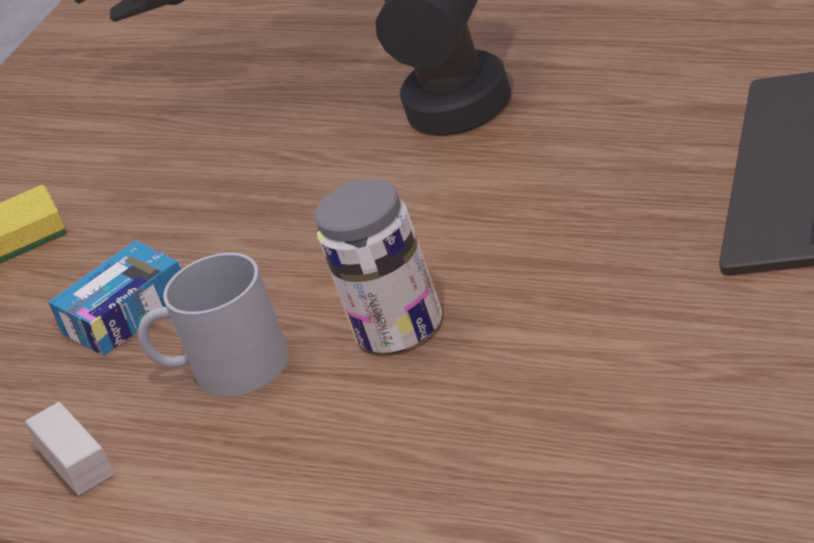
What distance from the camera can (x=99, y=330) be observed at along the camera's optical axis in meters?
2.82

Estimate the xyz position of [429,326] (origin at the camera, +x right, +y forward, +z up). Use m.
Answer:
(0.020, 2.702, -0.049)

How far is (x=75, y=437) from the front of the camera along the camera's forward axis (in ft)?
8.80

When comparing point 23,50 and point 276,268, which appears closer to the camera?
point 276,268

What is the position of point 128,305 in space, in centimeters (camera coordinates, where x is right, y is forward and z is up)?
(-26.4, 283.7, -3.3)

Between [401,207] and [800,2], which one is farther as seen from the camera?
[800,2]

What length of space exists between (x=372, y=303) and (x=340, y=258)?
0.174 ft

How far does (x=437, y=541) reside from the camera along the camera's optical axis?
2.48 metres

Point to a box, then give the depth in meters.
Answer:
[114,297], 2.838 meters

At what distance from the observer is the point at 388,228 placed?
8.662 ft

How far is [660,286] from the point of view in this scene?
8.778 feet

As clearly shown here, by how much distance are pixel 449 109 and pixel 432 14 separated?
107 mm

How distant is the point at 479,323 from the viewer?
2.71m

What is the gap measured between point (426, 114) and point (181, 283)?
0.36 m

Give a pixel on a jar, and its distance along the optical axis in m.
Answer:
(377,265), 2.647 m

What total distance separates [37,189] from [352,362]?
50.4 cm

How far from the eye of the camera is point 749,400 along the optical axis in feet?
8.24

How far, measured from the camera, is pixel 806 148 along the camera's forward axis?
2.76 metres

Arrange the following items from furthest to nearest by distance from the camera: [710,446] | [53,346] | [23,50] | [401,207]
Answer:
[23,50]
[53,346]
[401,207]
[710,446]
